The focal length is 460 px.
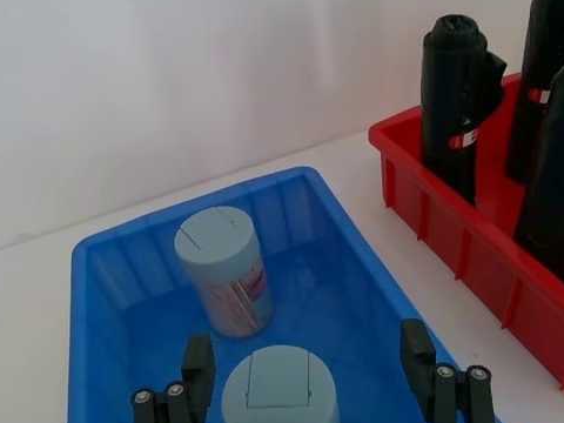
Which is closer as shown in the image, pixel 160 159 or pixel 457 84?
pixel 457 84

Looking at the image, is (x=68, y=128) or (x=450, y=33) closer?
(x=450, y=33)

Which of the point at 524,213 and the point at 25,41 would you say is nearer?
the point at 524,213

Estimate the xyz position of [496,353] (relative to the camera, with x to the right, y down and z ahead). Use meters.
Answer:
(0.131, 0.086, 0.284)

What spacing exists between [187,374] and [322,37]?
0.334 metres

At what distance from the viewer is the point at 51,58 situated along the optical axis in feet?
1.131

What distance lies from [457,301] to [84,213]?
0.330 m

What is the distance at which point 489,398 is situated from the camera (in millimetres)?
148

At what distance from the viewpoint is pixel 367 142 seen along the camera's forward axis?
47.5 centimetres

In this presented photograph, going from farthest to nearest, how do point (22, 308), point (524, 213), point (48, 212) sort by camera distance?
point (48, 212) → point (22, 308) → point (524, 213)

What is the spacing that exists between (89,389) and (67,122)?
0.234 m

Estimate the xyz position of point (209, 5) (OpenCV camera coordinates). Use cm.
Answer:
(-5.8, -16.5, 36.4)

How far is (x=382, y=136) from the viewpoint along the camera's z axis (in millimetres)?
353

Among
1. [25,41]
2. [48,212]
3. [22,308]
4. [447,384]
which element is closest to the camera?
[447,384]

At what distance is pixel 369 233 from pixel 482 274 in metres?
0.101

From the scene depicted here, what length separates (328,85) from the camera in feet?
1.457

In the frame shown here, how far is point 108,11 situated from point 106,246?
177mm

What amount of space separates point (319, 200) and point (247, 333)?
0.099 m

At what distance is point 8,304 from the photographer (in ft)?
1.218

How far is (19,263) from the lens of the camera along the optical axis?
405 millimetres

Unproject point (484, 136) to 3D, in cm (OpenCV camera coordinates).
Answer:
(18.1, -6.7, 40.7)

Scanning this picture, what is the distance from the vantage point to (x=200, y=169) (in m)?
0.450

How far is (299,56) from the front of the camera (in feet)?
1.366
